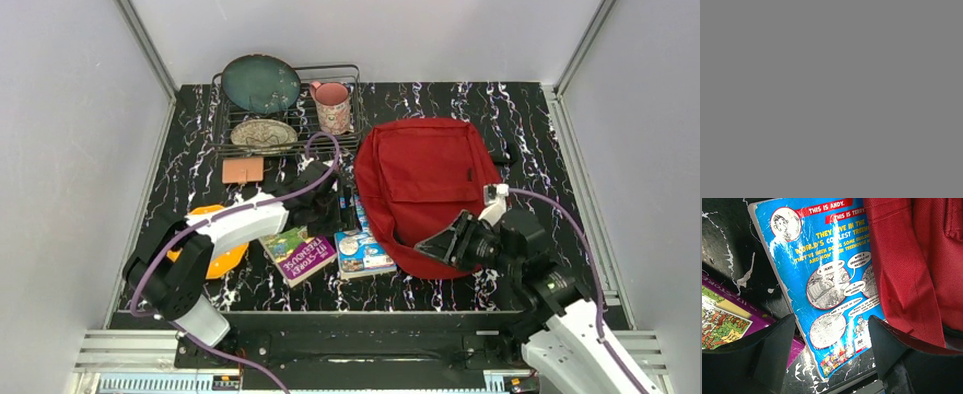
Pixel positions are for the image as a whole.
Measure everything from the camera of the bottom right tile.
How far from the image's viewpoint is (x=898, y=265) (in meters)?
0.146

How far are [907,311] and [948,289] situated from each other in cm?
4.7

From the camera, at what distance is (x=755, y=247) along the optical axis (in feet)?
0.458

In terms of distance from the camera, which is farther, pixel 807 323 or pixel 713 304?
pixel 807 323

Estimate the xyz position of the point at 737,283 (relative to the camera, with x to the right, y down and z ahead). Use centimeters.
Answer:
(-8.8, -1.2, 14.5)

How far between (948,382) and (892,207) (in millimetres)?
126

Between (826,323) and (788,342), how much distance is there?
0.052 metres

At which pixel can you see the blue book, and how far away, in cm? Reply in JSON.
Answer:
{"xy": [832, 279], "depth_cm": 15.4}

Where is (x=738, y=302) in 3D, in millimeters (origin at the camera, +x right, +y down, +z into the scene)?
(-81, 4, 135)

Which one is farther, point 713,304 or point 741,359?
point 713,304

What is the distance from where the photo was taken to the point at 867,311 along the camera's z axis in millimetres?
195

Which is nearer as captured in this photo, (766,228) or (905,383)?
(905,383)

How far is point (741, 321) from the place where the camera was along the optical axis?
5.35 inches

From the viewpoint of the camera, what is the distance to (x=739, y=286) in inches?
5.77

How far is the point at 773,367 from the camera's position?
96 millimetres

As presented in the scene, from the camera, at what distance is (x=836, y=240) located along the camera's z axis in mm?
137

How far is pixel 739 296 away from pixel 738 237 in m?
0.053

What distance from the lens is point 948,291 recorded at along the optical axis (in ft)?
0.555
